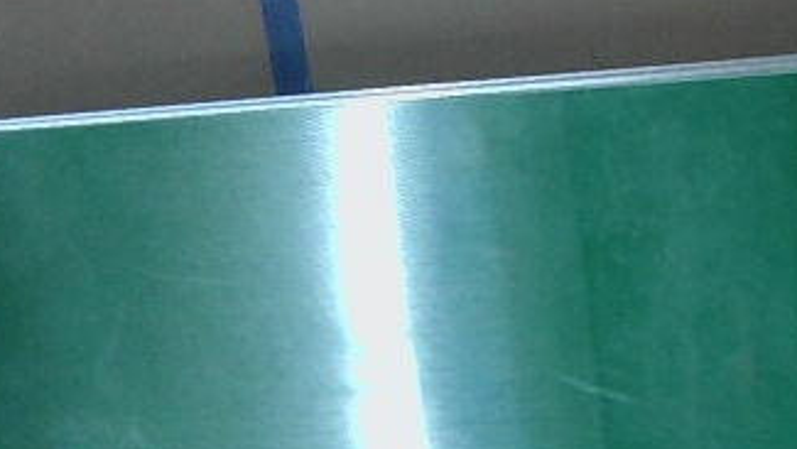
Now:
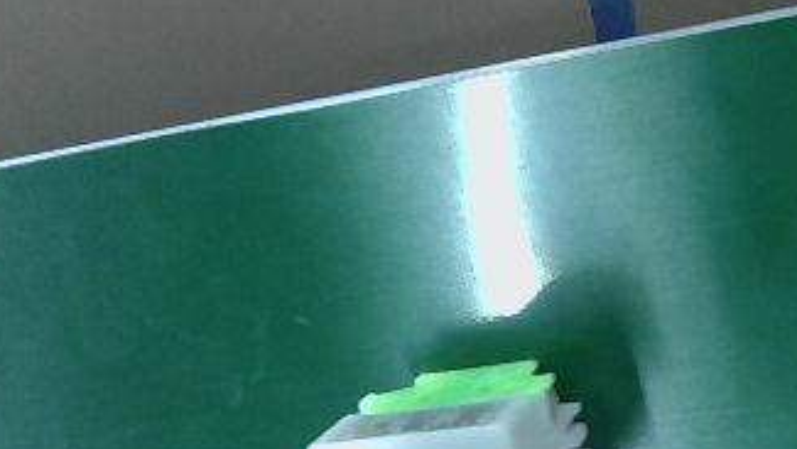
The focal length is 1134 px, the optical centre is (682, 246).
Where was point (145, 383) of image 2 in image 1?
out of view
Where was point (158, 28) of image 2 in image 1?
out of view
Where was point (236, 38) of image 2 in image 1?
out of view
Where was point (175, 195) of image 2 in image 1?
out of view
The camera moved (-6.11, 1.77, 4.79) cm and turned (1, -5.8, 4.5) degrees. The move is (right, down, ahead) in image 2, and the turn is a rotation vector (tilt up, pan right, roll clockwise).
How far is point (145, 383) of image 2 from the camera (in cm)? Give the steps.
Match in image 1: out of view, so can't triangulate
Estimated depth ≈ 23.2 cm
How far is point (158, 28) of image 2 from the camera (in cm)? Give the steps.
Match in image 1: out of view, so can't triangulate
Estimated depth ≈ 28.8 cm
